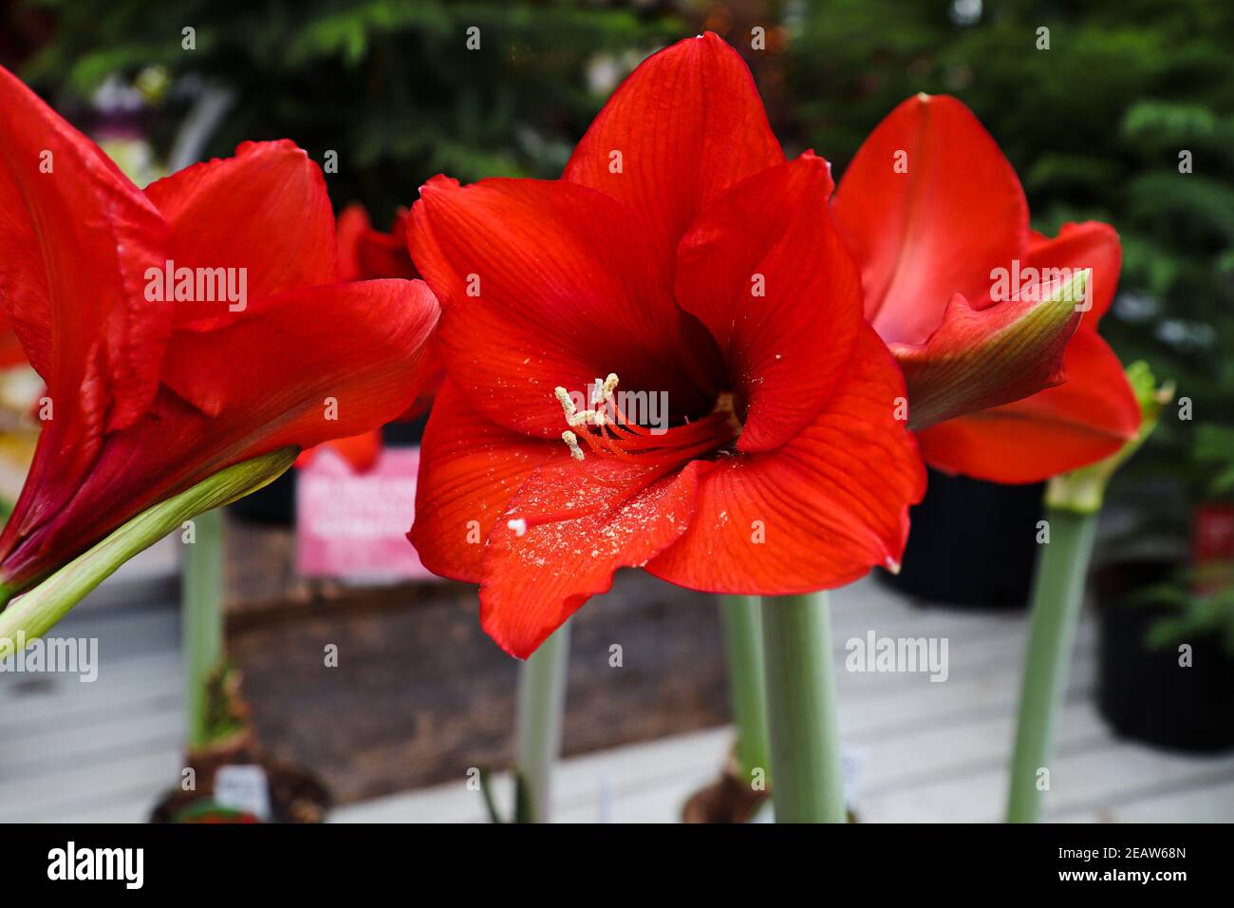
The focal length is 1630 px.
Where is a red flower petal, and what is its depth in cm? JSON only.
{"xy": [547, 298], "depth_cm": 46.5}
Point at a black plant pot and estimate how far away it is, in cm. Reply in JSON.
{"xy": [971, 543], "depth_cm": 144.9}
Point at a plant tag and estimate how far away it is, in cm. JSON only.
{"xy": [358, 519], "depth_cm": 107.8}
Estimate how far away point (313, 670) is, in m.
1.129
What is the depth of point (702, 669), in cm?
120.0
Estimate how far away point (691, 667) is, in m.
1.198
